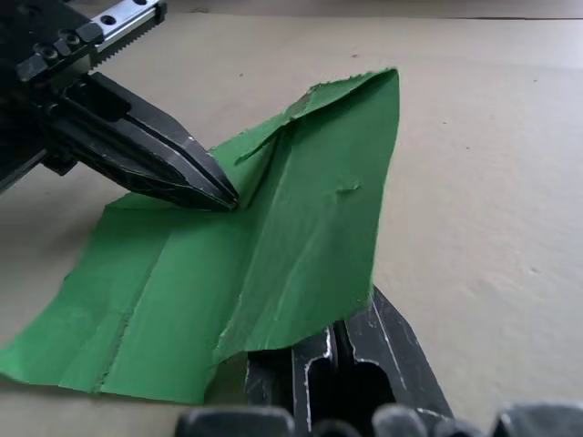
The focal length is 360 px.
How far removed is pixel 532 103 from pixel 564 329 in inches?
4.21

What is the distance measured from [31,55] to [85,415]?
109 mm

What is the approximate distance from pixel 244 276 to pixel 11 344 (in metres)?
0.088

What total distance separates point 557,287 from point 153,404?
0.115 metres

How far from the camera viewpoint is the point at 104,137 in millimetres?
132

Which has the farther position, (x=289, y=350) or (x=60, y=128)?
(x=60, y=128)

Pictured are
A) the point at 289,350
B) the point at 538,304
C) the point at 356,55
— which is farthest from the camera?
the point at 356,55

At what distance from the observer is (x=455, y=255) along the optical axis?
0.108 metres

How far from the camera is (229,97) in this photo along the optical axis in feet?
0.678

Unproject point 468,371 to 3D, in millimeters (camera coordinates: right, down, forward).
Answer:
(42, 38, 85)

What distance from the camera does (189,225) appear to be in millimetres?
147

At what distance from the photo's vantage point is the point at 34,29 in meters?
0.110

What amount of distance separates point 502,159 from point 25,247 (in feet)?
0.678

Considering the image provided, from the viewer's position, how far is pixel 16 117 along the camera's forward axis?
0.124 meters

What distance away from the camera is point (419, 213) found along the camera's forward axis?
0.404 ft

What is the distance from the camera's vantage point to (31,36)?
0.358 ft

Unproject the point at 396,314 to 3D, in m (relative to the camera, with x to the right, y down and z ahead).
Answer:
(0.021, 0.020, 0.071)

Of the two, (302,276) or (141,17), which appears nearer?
(302,276)

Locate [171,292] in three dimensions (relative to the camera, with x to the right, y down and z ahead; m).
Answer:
(-0.043, 0.028, 0.127)

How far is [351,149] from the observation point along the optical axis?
4.01 inches

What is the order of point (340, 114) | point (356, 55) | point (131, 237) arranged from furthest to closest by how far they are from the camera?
1. point (356, 55)
2. point (131, 237)
3. point (340, 114)

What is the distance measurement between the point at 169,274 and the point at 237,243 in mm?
28

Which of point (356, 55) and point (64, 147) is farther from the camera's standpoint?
point (356, 55)
